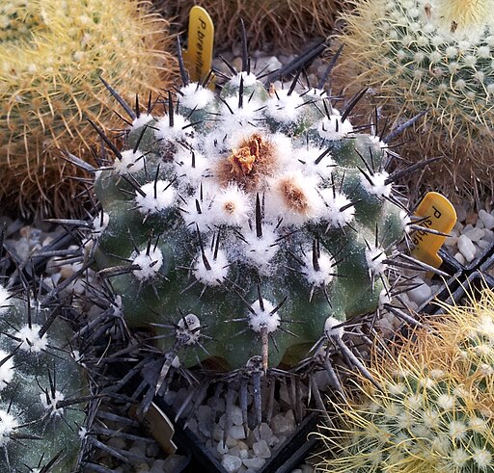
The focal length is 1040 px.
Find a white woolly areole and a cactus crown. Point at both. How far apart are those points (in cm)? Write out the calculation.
White woolly areole: pixel (293, 198), depth: about 27.2 cm
Cactus crown: pixel (247, 222), depth: about 27.2 cm
Offset across the image: about 1.3 cm
Depth offset = 27.2 - 27.2 = 0.0 cm
Distance = sqrt(offset across the image^2 + depth offset^2) = sqrt(1.3^2 + 0.0^2) = 1.3 cm
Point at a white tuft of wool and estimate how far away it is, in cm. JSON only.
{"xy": [155, 197], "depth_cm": 27.7}
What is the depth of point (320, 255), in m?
0.27
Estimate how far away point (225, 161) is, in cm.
28.1
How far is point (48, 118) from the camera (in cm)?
34.2
